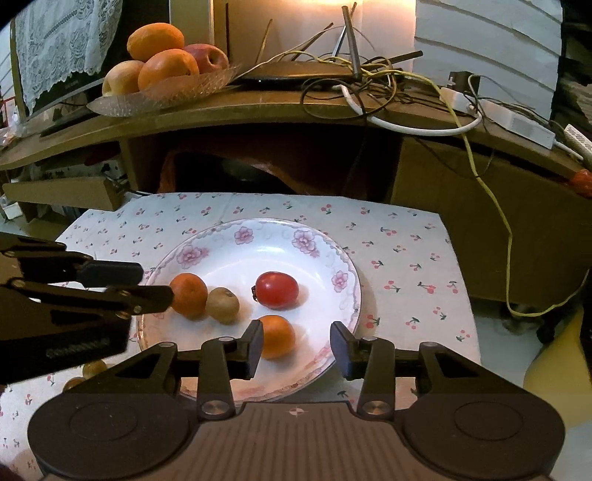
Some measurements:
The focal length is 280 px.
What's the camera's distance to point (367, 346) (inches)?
3.8 inches
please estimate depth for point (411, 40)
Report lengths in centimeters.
42.0 centimeters
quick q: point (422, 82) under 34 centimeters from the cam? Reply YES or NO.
NO
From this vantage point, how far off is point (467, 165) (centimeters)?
27.0 centimeters
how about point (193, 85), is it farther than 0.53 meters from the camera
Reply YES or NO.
NO
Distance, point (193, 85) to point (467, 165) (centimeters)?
34.7 centimeters
